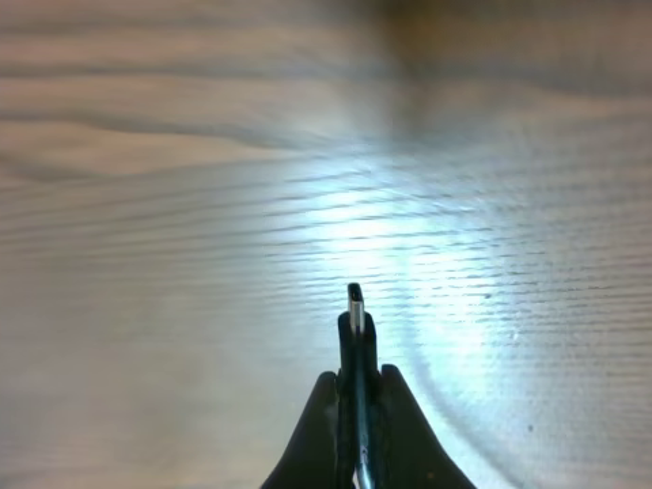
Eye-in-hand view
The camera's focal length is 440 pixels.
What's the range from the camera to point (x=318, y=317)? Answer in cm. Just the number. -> 17.0
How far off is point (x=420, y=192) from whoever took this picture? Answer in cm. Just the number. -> 13.5
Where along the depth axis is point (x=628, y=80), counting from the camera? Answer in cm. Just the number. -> 10.8
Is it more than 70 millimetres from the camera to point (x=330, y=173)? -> yes
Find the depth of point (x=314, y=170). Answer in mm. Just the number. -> 139
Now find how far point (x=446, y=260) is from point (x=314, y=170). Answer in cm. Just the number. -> 5.3
